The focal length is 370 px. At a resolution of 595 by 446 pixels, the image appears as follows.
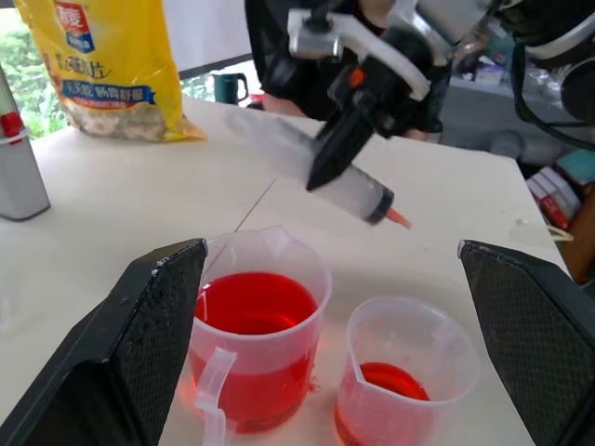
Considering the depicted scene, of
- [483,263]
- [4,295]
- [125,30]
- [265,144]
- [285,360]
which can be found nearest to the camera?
[483,263]

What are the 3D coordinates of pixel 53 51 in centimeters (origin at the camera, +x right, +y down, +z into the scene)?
(-32.6, -23.4, 48.2)

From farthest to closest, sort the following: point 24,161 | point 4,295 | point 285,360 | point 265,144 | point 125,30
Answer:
point 125,30 → point 24,161 → point 4,295 → point 265,144 → point 285,360

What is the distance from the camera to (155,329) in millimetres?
69

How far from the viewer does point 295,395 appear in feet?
0.763

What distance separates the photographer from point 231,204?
0.449 metres

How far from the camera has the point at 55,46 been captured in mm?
476

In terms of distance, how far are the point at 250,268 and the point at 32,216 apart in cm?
28.8

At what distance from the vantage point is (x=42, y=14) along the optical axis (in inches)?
18.22

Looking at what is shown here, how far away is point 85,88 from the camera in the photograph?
496 millimetres

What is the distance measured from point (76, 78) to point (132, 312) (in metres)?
0.551

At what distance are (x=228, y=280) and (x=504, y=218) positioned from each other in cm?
40.6

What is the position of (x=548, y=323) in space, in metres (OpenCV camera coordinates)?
(0.046, 0.018, 0.066)

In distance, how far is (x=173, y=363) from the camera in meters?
0.075

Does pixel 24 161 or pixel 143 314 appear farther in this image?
pixel 24 161

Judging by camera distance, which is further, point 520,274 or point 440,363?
point 440,363

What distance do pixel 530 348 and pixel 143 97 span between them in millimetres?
554

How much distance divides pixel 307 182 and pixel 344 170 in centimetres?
2.8

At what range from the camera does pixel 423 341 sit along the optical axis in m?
0.238

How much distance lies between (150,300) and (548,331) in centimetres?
7.3

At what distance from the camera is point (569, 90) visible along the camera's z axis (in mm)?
270

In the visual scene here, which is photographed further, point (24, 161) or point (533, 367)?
point (24, 161)

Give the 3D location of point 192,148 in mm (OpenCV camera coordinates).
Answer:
(-162, -121, 567)
